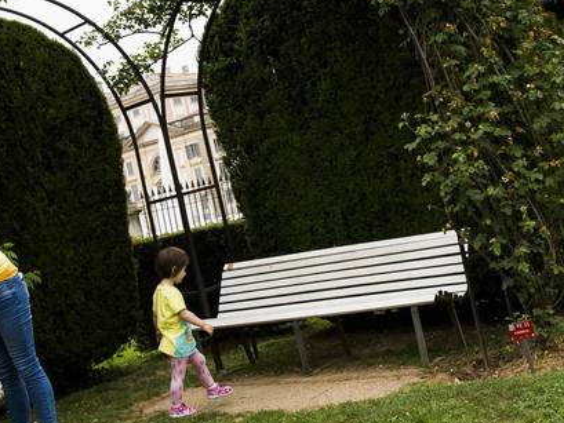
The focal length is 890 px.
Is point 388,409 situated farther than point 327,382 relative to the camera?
No

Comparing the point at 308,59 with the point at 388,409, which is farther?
the point at 308,59

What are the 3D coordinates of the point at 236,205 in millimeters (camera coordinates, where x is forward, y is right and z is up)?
(8374, -428, 51)

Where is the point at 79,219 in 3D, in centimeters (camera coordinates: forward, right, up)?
(780, -177, -7)

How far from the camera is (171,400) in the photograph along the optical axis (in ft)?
19.3

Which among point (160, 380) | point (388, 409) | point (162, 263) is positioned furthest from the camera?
point (160, 380)

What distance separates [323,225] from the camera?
7.61m

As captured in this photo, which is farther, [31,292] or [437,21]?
[31,292]

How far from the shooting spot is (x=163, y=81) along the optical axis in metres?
7.56

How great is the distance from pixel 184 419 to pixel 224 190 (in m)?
4.03

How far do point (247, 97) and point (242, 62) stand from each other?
304mm

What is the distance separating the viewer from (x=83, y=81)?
811 centimetres

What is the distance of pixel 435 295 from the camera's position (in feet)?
18.9

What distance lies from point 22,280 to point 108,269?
3.23 metres

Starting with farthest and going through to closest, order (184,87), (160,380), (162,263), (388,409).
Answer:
(184,87)
(160,380)
(162,263)
(388,409)

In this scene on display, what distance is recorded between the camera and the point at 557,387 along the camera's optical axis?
4.49 m

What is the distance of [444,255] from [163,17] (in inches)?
133

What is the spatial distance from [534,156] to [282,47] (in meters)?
2.58

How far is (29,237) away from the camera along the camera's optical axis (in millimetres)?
7328

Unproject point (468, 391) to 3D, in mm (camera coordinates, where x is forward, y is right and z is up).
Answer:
(4793, 1017, -987)

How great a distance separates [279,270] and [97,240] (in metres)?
1.88

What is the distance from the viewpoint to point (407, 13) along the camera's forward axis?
601 cm

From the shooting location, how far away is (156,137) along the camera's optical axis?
115 ft
